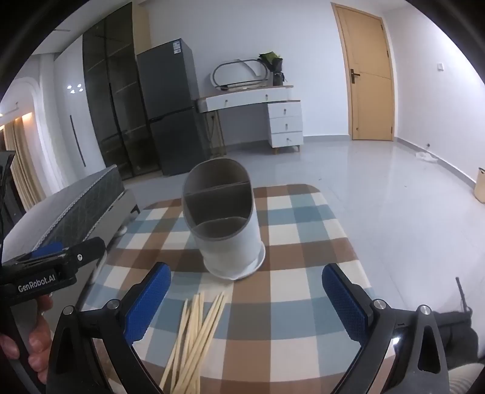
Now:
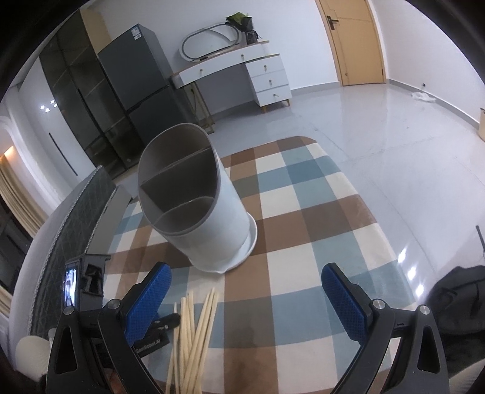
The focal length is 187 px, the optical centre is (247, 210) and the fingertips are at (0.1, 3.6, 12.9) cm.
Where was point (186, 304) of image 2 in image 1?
[197, 301]
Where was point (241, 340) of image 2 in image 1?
[242, 334]
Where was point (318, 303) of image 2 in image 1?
[308, 311]
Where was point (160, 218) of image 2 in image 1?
[199, 225]
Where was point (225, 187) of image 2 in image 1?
[253, 213]
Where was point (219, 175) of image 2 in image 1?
[252, 204]
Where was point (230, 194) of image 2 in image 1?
[255, 219]
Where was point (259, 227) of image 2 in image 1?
[266, 251]
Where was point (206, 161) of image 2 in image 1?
[243, 192]
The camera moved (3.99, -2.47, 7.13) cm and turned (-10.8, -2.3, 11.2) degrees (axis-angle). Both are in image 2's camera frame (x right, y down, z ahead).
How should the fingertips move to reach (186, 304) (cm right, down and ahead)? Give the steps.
In image 1: (197, 301)
Lens distortion: large, but it mostly cancels out here
Without the rotation = (197, 301) rotated by (10.8, 2.3, -11.2) degrees = (222, 267)
Disparity in y = 267 - 304 = -37 px
Pixels from centre = 267 - 210 = 57 px
Depth = (focal length * move down - pixels from centre * move ahead) / disparity = (187 * (-2.47) - 57 * 7.13) / (-37) = (-461.89 - 406.41) / (-37) = -868.3 / (-37) = 23.5 cm
Right of the camera: about -8.9 cm
Down from the camera: about 13.6 cm
Offset = (right, down, depth) - fingertips = (-8.9, 13.6, 23.5) - (0.1, 3.6, 12.9) = (-9.0, 10.0, 10.6) cm
Between the fingers? no
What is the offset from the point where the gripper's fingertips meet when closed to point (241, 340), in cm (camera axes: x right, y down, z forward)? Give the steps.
In image 1: (242, 334)
Lens distortion: large, but it mostly cancels out here
Without the rotation = (242, 334) rotated by (10.8, 2.3, -11.2) degrees = (268, 287)
Disparity in y = 287 - 340 = -53 px
Pixels from centre = 287 - 210 = 77 px
Depth = (focal length * move down - pixels from centre * move ahead) / disparity = (187 * (-2.47) - 77 * 7.13) / (-53) = (-461.89 - 549.01) / (-53) = -1010.9 / (-53) = 19.1 cm
Right of the camera: about -0.8 cm
Down from the camera: about 16.1 cm
Offset = (right, down, depth) - fingertips = (-0.8, 16.1, 19.1) - (0.1, 3.6, 12.9) = (-0.9, 12.5, 6.2) cm
Between the fingers? no
